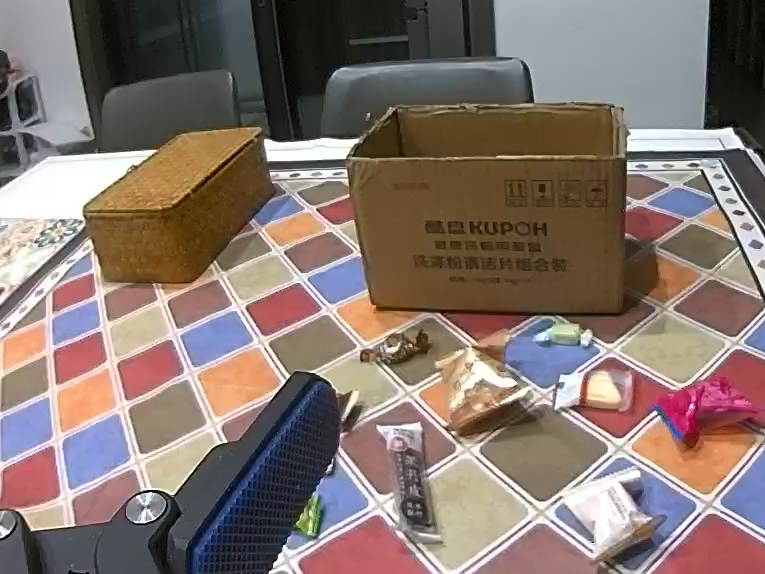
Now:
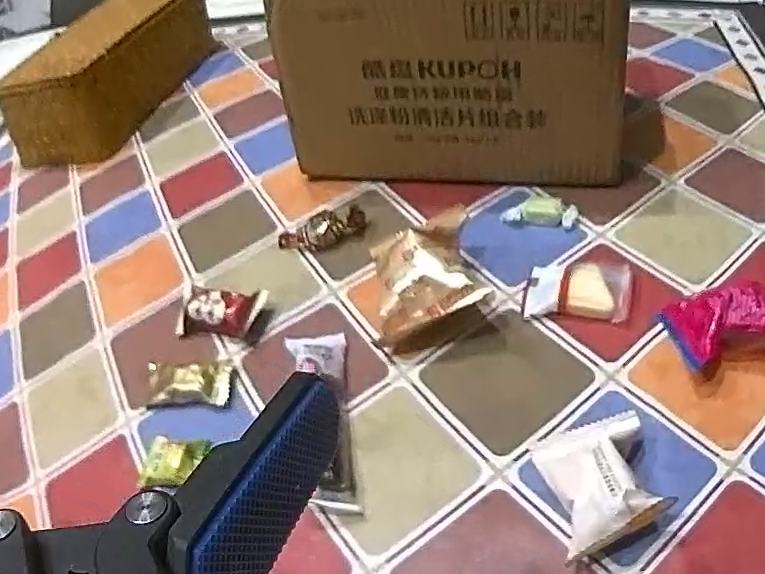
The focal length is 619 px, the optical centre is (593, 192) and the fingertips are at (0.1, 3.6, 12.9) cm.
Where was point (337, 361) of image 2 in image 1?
[417, 441]
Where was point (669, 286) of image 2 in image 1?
[661, 385]
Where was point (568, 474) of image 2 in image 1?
[591, 507]
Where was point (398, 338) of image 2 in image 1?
[463, 424]
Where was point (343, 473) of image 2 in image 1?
[428, 515]
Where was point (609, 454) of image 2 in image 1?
[619, 491]
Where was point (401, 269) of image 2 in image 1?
[464, 375]
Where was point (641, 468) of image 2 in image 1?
[642, 505]
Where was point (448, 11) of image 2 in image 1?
[493, 186]
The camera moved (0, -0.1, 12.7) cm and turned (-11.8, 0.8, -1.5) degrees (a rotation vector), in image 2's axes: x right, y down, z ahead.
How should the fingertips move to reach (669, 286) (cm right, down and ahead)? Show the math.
Match in image 1: (661, 385)
Lens distortion: too large to triangulate
Depth by eye ≈ 34.2 cm
Right of the camera = (x − centre x) × depth ÷ focal length = (669 − 593) × 34.2 ÷ 619 = 4.2 cm
Down from the camera = (y − centre y) × depth ÷ focal length = (286 − 192) × 34.2 ÷ 619 = 5.2 cm
From the fingertips = (right, down, depth) − fingertips = (4.2, 5.2, 34.2) − (0.1, 3.6, 12.9) = (4.1, 1.6, 21.3) cm
Between the fingers? no
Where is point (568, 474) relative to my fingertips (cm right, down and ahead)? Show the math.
Match in image 1: (591, 507)
Lens distortion: too large to triangulate
Depth by eye ≈ 22.8 cm
Right of the camera ≈ -1.0 cm
Down from the camera ≈ 11.2 cm
From the fingertips = (right, down, depth) − fingertips = (-1.0, 11.2, 22.8) − (0.1, 3.6, 12.9) = (-1.1, 7.6, 9.9) cm
Between the fingers? no
